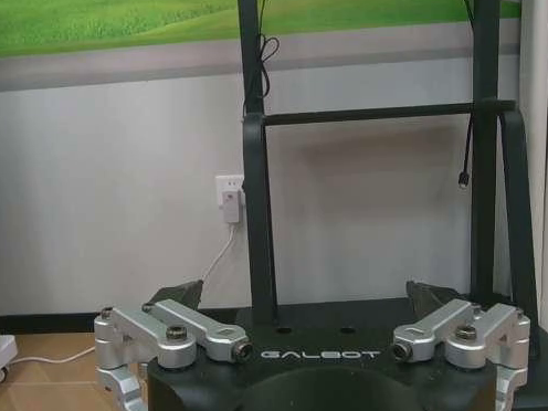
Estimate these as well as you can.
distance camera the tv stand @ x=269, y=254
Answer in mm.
About 866mm.
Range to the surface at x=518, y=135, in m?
Roughly 0.825m from the viewpoint.
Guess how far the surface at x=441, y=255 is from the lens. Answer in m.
About 1.145m.
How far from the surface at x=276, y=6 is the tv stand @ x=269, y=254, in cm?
It's about 60.5cm.
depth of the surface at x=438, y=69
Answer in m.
1.039m, roughly.
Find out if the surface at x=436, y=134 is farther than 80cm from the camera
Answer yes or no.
yes
